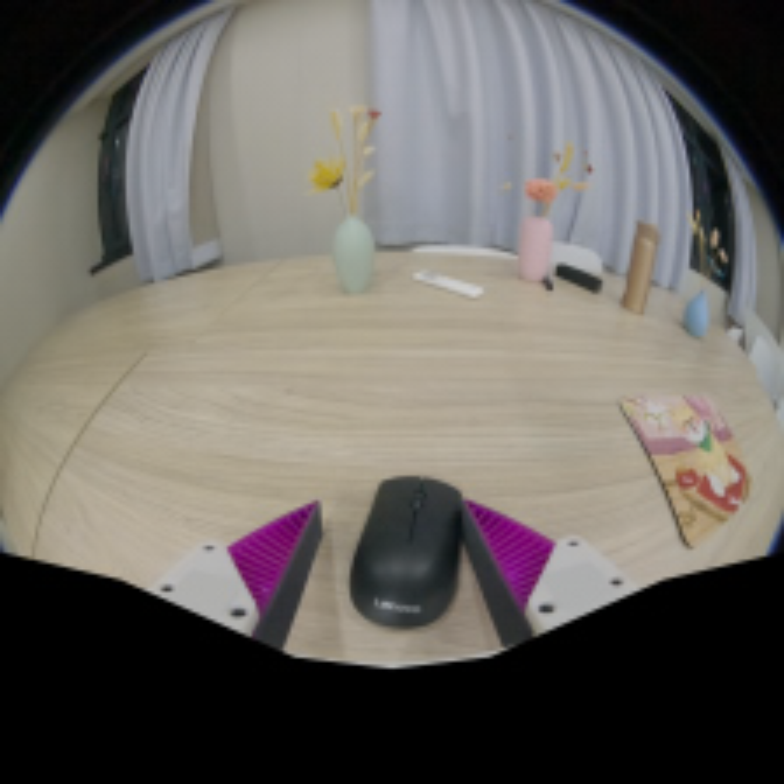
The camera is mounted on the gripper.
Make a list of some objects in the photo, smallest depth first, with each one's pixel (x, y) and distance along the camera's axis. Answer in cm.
1. yellow flower: [327, 173]; 37.0 cm
2. pink flower: [540, 190]; 43.6 cm
3. light green vase: [355, 246]; 44.9 cm
4. white remote control: [463, 288]; 50.5 cm
5. pink vase: [537, 232]; 51.1 cm

